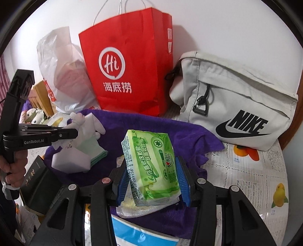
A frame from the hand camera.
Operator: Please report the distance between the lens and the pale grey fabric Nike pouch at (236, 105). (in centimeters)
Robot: 17.8 cm
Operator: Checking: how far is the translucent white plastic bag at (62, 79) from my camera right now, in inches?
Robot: 10.2 in
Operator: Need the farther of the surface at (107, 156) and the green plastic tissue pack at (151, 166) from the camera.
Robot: the surface at (107, 156)
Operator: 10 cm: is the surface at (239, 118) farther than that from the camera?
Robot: yes
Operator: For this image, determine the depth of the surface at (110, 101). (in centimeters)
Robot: 32.5 cm
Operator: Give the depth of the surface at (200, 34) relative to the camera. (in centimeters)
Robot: 21.6 cm
